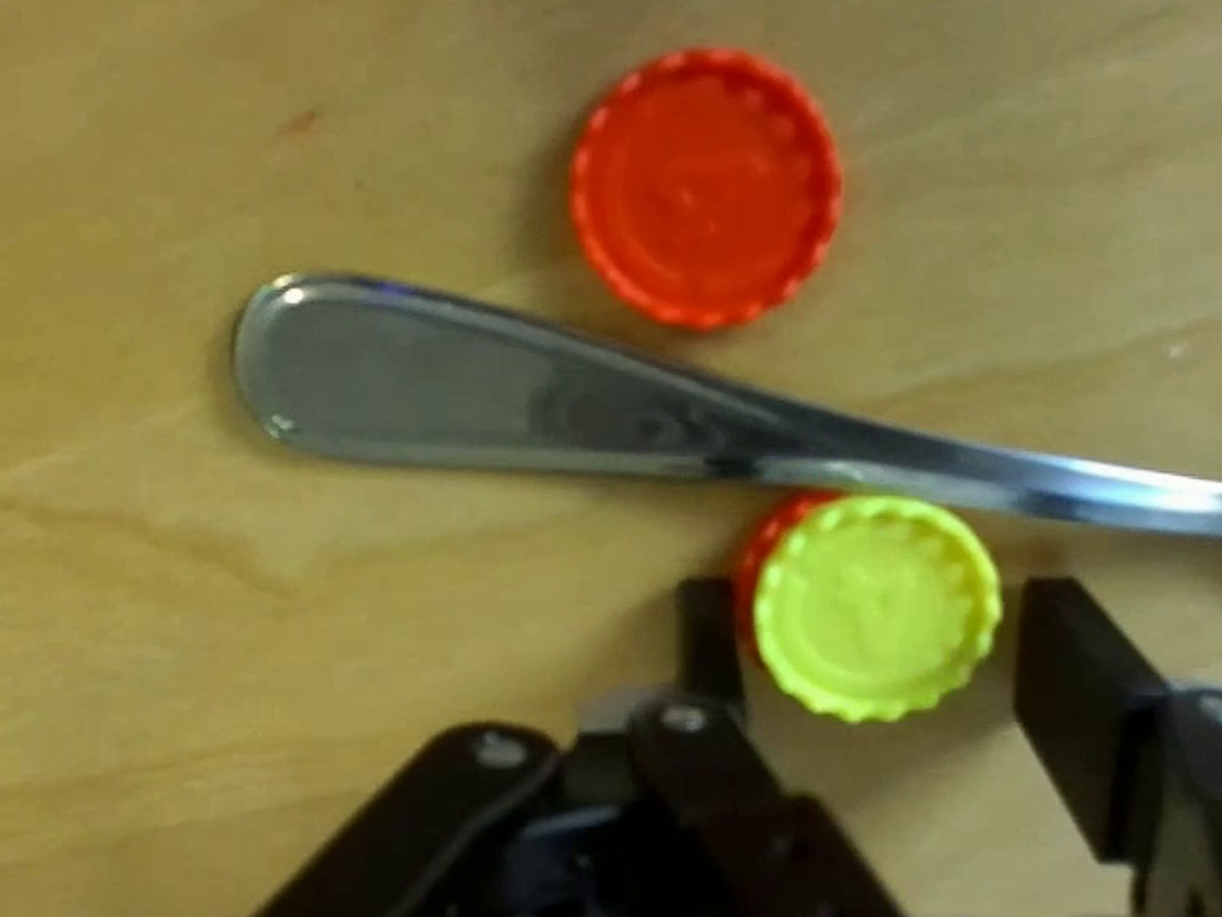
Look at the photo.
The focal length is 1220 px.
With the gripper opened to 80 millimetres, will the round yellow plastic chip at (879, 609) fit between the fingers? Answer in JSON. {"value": true}
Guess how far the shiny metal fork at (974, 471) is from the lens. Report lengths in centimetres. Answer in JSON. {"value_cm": 15.4}
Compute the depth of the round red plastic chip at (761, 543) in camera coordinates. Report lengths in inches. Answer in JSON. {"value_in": 6.3}
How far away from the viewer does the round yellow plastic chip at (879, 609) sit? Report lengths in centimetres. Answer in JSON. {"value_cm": 16.2}
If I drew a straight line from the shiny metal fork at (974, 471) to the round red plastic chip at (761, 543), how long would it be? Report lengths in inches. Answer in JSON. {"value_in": 1.1}
